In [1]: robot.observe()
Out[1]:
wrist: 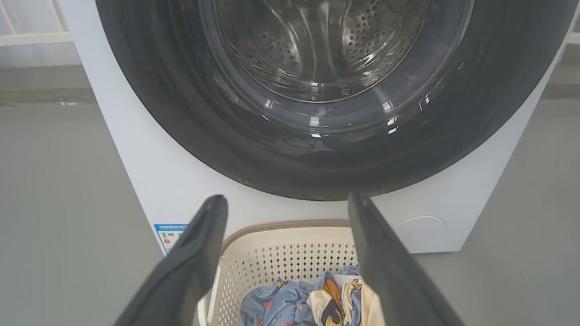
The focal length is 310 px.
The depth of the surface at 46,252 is 632 mm.
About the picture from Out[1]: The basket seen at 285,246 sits 544 mm from the camera.
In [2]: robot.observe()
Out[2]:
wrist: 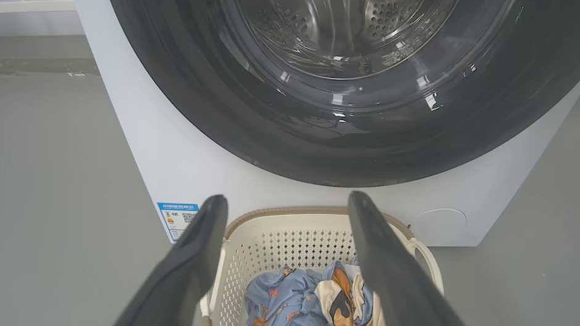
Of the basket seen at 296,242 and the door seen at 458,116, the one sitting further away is the basket.
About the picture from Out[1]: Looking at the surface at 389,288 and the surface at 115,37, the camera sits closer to the surface at 389,288.
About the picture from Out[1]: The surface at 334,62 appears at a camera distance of 410 mm.
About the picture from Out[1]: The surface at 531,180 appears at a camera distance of 796 mm.
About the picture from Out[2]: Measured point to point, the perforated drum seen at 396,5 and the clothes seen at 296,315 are 412 mm apart.
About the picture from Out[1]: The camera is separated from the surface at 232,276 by 506 mm.
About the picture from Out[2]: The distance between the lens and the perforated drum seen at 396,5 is 340 mm.
